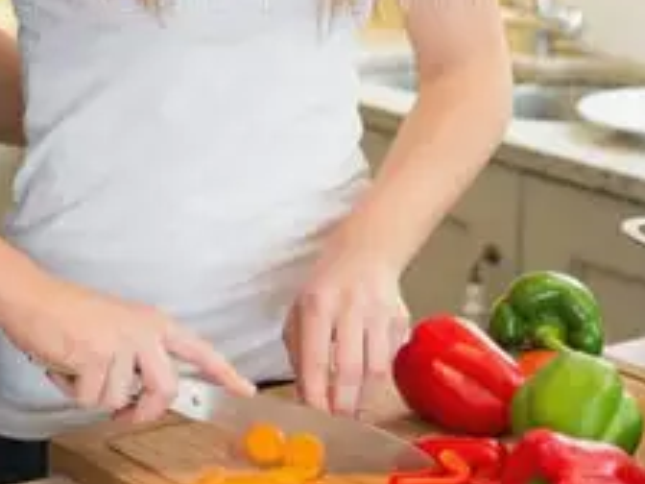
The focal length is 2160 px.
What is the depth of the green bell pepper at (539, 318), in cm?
159.0
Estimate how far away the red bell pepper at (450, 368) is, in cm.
148.7
